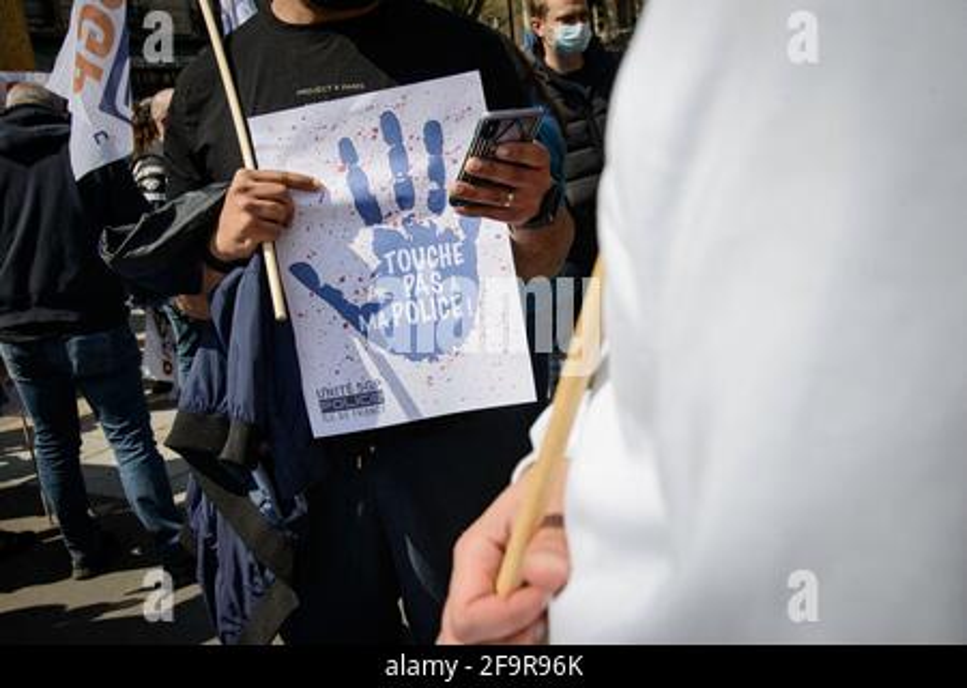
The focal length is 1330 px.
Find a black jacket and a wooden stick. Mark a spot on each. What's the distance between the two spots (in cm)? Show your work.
Black jacket: pixel (583, 138), depth ≈ 285.1 cm
Wooden stick: pixel (557, 435), depth ≈ 104.6 cm
Offset in the image plane ≈ 53.5 cm
Depth offset = 285.1 − 104.6 = 180.5 cm
Total distance = √(offset in the image plane² + depth offset²) = √(53.5² + 180.5²) = 188.3 cm
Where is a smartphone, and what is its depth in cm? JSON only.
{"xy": [497, 136], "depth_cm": 140.6}
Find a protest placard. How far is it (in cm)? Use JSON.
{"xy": [396, 263], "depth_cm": 154.6}
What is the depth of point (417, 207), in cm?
154.8
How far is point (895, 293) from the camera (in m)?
0.912
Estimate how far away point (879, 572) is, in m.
0.930
